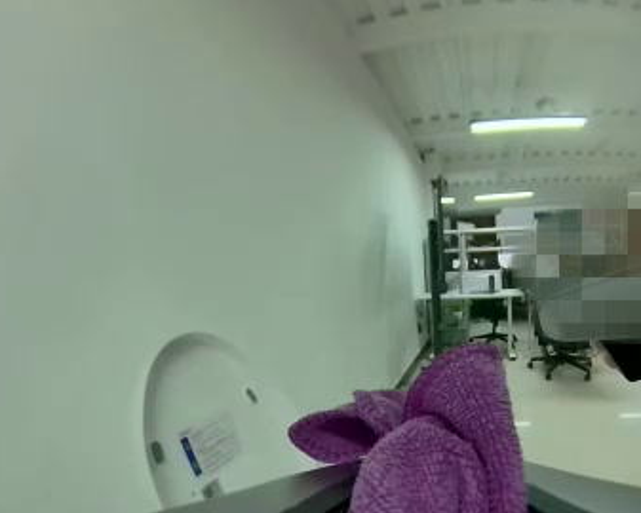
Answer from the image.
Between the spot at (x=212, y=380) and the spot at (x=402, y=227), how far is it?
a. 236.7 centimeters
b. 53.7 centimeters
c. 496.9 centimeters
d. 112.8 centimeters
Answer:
a. 236.7 centimeters
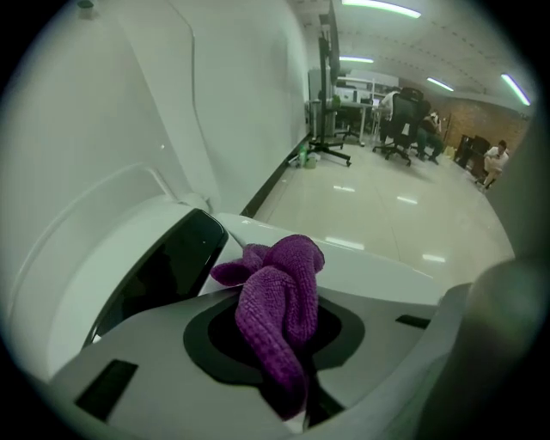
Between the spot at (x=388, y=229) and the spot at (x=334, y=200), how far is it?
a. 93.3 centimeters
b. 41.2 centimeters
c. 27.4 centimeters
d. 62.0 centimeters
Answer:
b. 41.2 centimeters
